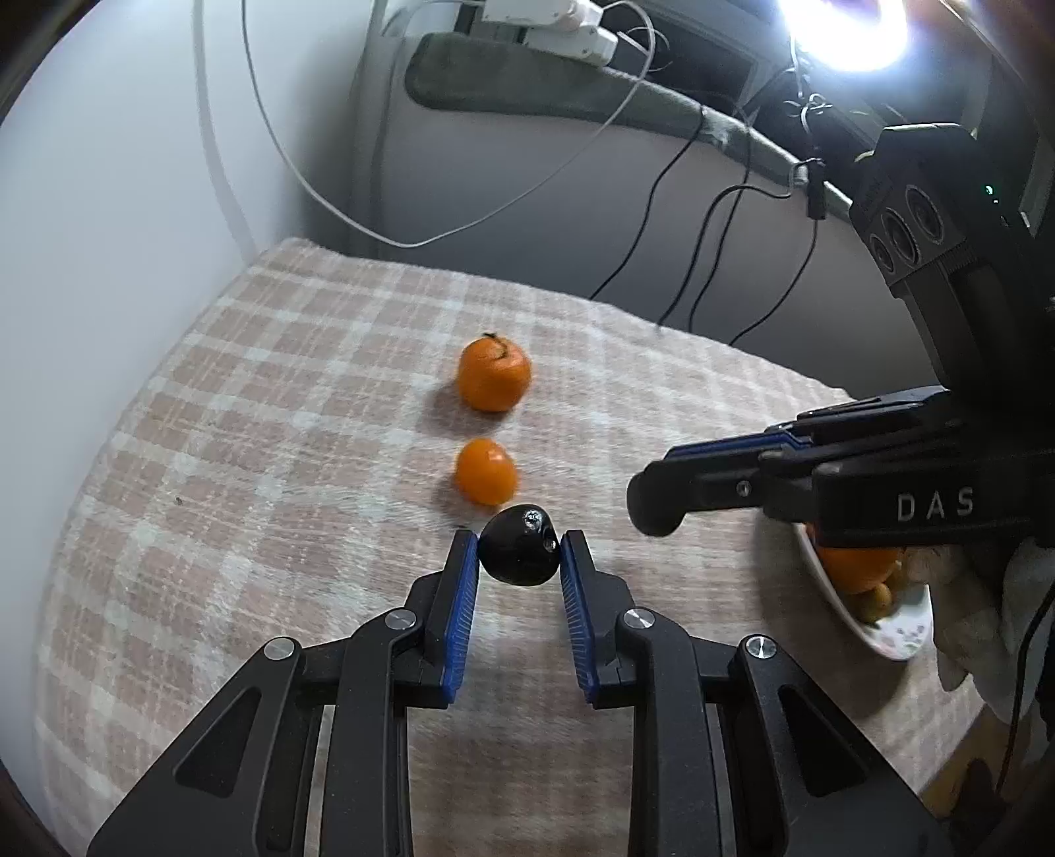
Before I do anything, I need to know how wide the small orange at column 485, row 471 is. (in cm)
2.8cm
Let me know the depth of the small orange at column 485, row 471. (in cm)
15.9cm
